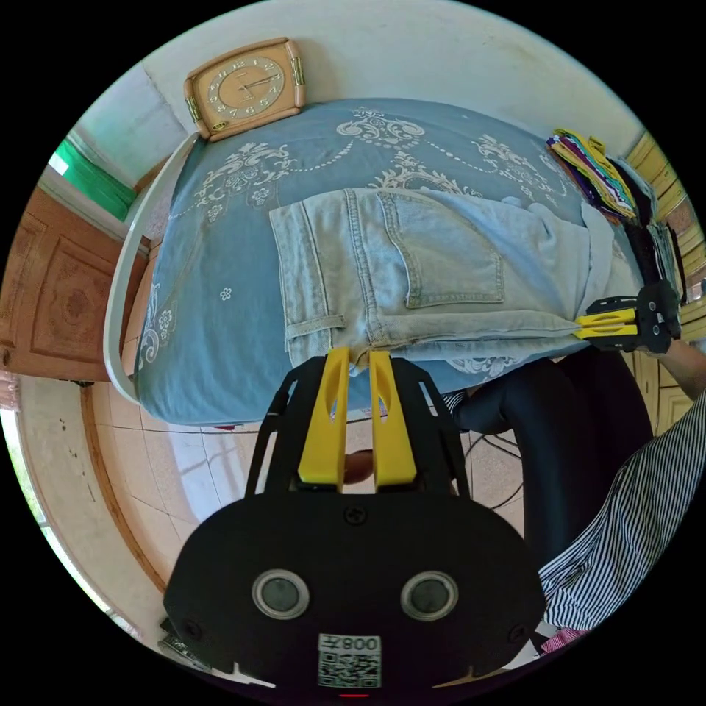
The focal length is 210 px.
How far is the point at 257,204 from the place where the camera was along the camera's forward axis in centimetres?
37.7

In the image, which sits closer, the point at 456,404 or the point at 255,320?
the point at 255,320

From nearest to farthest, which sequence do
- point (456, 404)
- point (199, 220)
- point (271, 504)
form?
point (271, 504)
point (199, 220)
point (456, 404)

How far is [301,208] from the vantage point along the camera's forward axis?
28.4 cm

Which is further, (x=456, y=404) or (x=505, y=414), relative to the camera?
(x=456, y=404)

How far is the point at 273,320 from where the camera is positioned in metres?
0.336

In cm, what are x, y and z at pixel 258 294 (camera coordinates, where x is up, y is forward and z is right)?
(11.7, 34.4, -17.5)

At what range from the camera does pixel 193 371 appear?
329mm

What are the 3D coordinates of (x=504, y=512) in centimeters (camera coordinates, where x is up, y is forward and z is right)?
(-97.9, 88.0, 95.4)

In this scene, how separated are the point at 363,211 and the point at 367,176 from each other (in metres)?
0.211

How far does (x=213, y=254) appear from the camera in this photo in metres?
0.361

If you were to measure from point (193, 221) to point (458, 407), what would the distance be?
1086mm

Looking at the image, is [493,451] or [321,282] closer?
[321,282]

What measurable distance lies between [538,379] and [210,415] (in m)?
0.652

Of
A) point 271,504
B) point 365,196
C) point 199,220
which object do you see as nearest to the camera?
point 271,504

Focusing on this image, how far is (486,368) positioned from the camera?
1.052 feet

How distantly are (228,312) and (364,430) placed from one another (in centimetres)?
78.4

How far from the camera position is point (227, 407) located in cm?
32.9

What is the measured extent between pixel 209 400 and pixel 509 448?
4.423ft

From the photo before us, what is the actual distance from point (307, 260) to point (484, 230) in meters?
0.332

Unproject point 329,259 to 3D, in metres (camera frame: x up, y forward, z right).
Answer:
(0.153, 0.297, -0.039)

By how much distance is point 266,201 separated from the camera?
1.239 ft

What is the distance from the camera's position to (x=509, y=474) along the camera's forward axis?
91.0 cm
